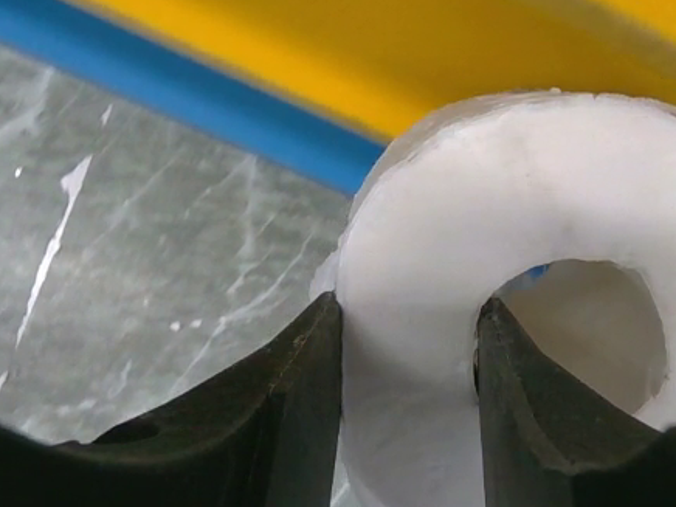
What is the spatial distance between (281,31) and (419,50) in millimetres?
50

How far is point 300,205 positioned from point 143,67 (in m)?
0.108

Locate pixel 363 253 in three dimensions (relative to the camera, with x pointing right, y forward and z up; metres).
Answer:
(0.006, 0.139, 0.000)

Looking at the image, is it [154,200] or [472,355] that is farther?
[154,200]

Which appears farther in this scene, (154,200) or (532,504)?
(154,200)

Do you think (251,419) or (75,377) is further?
(75,377)

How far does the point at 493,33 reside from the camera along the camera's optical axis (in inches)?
9.84

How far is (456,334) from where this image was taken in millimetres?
140

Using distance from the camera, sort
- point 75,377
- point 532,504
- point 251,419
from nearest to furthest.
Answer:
1. point 532,504
2. point 251,419
3. point 75,377

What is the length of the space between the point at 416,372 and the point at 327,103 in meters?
0.128

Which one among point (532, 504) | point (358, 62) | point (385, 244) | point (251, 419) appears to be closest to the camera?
point (532, 504)

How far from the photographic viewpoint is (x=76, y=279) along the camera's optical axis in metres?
0.366

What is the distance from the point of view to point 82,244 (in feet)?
1.205

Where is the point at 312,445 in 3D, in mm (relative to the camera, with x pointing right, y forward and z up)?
(-4, 113, -31)

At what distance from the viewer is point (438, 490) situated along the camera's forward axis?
0.149m

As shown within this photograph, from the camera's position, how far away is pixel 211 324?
0.372 m

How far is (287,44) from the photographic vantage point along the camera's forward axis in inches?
9.49

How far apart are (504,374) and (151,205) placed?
30.5 centimetres

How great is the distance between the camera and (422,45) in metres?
0.246

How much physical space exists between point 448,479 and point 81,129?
0.970 feet

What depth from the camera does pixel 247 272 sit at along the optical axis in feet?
1.234

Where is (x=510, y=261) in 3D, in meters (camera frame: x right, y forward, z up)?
(0.036, 0.136, -0.002)

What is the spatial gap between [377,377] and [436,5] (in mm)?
161
